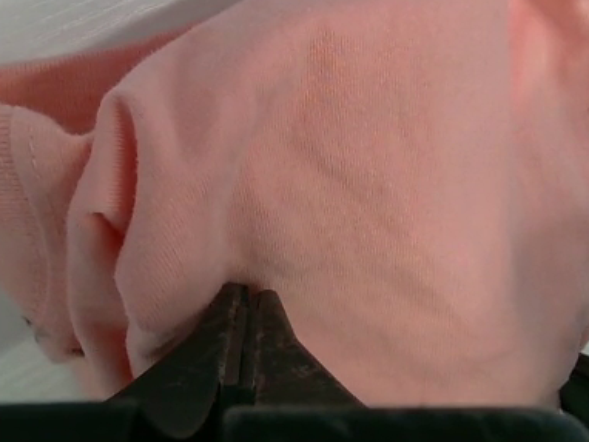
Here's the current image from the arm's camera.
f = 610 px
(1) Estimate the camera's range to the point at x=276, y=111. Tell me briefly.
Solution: Maybe 0.116 meters.
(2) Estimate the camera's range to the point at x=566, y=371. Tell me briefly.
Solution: Maybe 0.229 meters.
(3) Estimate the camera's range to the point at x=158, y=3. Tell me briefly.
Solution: Maybe 0.127 meters.
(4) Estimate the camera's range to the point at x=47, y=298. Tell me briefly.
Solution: Maybe 0.118 meters.
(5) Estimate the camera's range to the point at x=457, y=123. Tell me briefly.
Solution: Maybe 0.143 meters.
